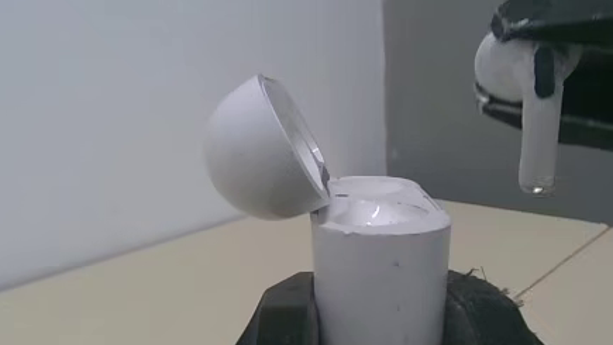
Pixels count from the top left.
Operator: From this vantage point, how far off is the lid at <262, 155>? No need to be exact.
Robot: Estimated at 3in.
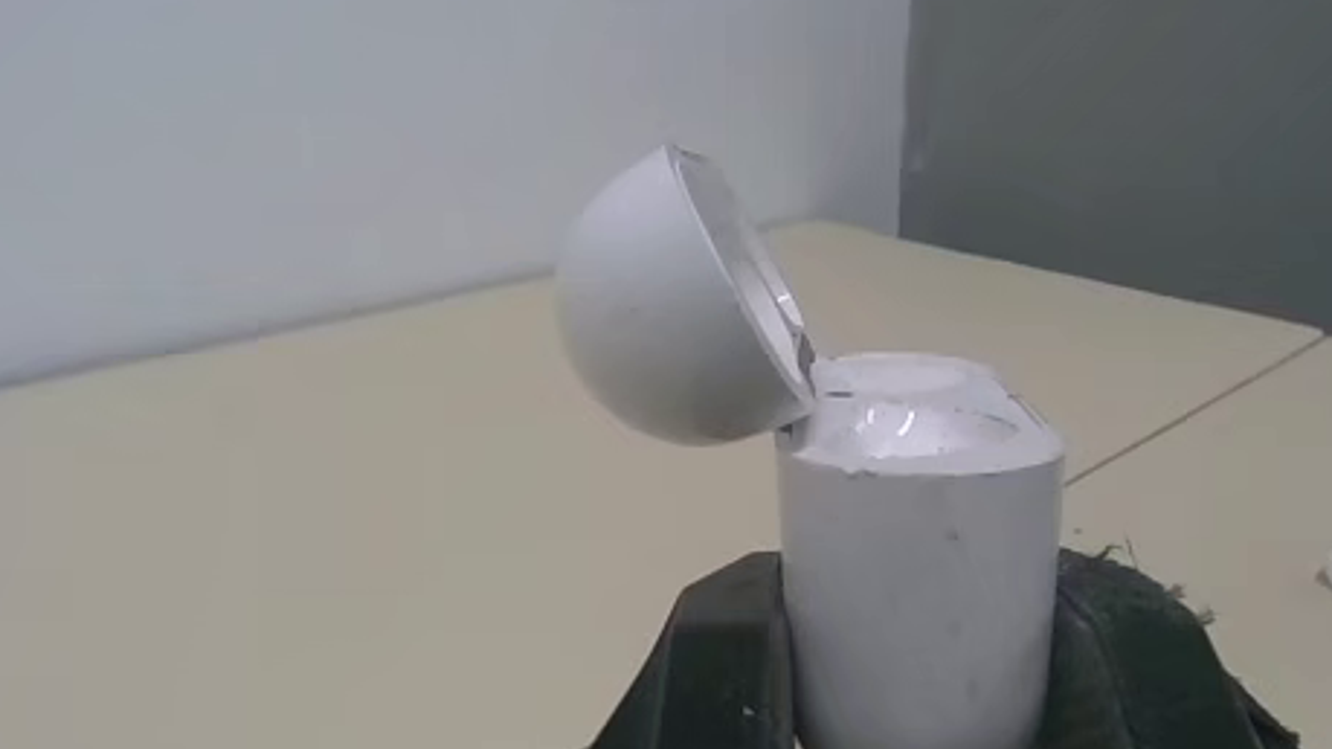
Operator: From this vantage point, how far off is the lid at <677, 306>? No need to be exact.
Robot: Estimated at 3in.
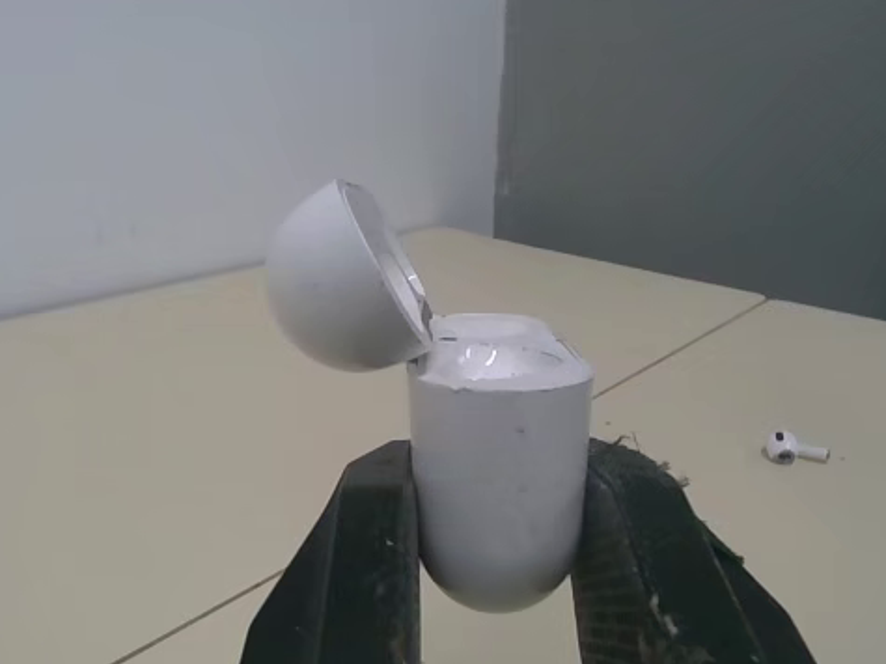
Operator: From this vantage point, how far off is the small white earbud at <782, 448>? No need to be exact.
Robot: Estimated at 14in.
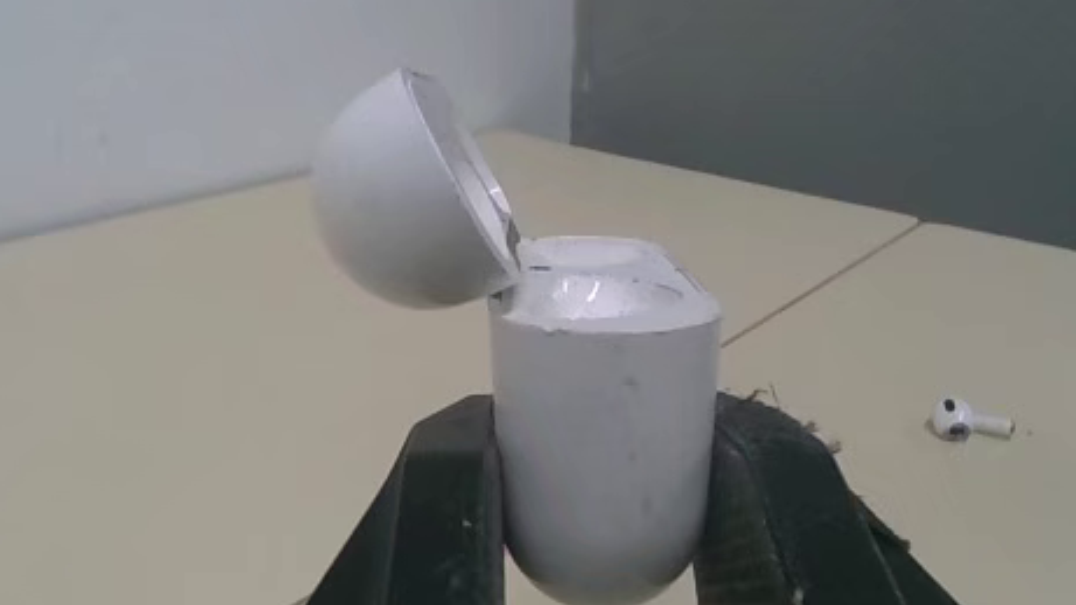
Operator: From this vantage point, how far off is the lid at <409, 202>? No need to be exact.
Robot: Estimated at 3in.
